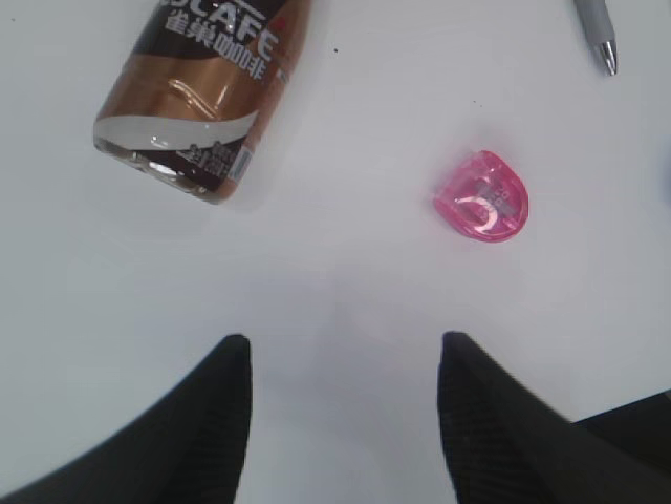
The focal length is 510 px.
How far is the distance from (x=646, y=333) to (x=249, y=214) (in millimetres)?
216

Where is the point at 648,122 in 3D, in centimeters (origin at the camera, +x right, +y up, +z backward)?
(15.7, 5.7, -26.2)

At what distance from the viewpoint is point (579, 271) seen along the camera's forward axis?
0.267m

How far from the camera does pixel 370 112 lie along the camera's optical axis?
249 millimetres

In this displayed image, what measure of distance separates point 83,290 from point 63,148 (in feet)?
0.216

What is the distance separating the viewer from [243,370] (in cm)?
11.0

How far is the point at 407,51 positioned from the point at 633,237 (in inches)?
5.91

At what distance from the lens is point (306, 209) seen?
25.0 centimetres

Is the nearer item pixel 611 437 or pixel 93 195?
pixel 93 195

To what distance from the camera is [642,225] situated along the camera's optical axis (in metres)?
0.268

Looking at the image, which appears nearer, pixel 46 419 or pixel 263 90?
pixel 263 90

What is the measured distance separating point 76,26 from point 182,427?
0.710 feet

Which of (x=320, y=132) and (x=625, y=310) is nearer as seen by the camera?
(x=320, y=132)

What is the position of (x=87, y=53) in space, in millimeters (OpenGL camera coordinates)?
(-112, 82, -234)

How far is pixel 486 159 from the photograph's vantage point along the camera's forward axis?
0.798 ft

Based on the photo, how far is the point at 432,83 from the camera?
0.250 meters

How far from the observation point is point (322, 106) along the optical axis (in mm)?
246

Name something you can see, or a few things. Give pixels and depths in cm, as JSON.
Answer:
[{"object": "pink pencil sharpener", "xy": [482, 196], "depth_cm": 24.3}, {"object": "coffee", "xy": [204, 89], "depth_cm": 18.3}]
